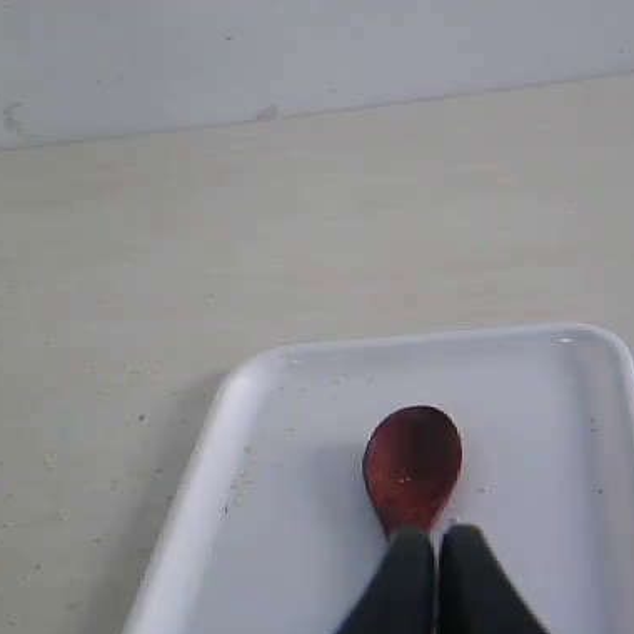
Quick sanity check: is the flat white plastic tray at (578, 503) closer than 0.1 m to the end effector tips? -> no
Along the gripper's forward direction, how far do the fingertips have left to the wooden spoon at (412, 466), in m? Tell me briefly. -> It's 0.197 m.
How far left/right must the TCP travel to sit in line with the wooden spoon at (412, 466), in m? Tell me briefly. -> It comes to 0.009 m to the left.
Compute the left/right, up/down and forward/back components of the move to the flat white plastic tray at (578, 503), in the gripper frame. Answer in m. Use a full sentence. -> You'd move 0.057 m to the right, 0.093 m down and 0.184 m forward.
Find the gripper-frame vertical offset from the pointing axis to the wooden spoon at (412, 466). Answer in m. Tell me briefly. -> It's 0.083 m down in the gripper's frame.
